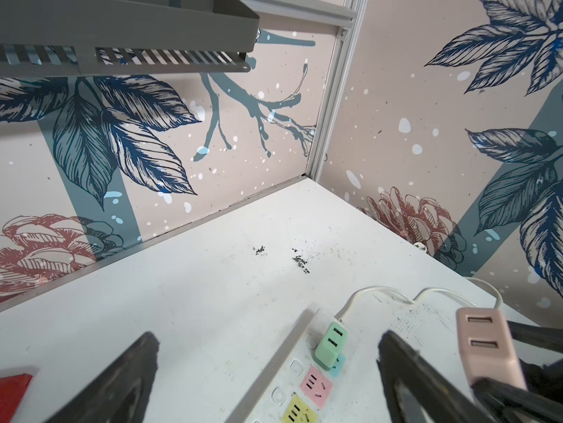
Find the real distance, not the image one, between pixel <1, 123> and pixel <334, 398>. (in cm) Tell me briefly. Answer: In the real scene, pixel <1, 123> and pixel <334, 398> are separated by 56.7 centimeters, point to point.
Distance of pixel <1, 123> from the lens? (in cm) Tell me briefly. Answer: Pixel <1, 123> lies at roughly 28.4 centimeters from the camera.
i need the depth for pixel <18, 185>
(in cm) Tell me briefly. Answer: From the viewpoint of this photo, pixel <18, 185> is 32.3 centimeters away.
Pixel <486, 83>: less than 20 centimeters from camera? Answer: No.
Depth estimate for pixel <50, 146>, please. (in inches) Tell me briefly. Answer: From the viewpoint of this photo, pixel <50, 146> is 13.0 inches away.
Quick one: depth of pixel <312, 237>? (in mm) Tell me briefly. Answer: Pixel <312, 237> is at a depth of 583 millimeters.
